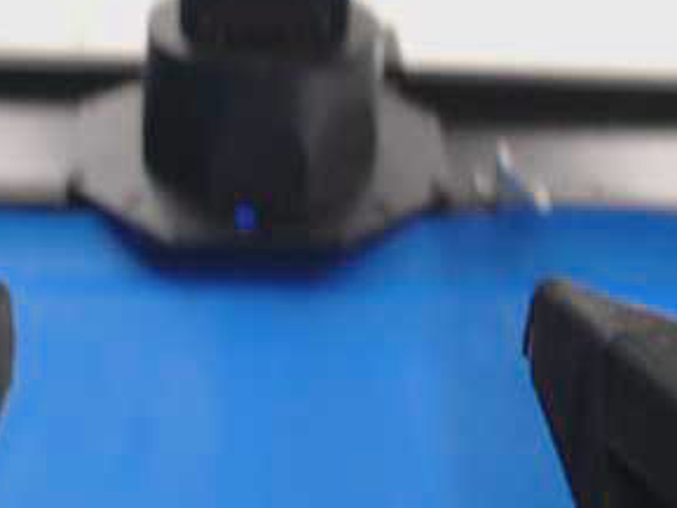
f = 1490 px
Where along the depth axis is point <97, 406>, counting from the camera? Tell me briefly.
Answer: Depth: 62.9 cm.
I need to know if point <317, 443> is closer than 130 cm to the camera.
Answer: Yep
What's the straight distance from point <387, 197> over to point <457, 443>? Tell me briefly.
Answer: Roughly 16.5 cm.
How far does the camera sit from point <457, 443>? Tell me briefly.
Answer: Its depth is about 62.7 cm.
